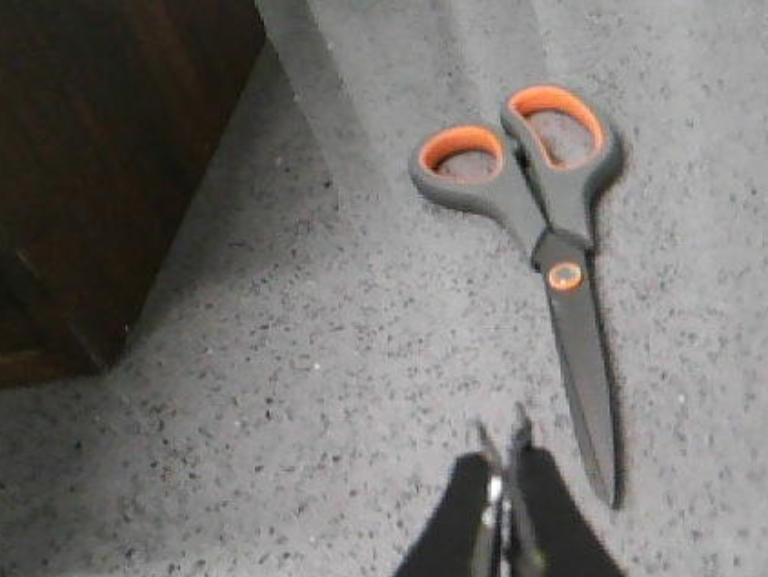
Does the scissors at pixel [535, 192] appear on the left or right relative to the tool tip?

right

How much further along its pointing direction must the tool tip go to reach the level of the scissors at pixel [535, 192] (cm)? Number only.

22.0

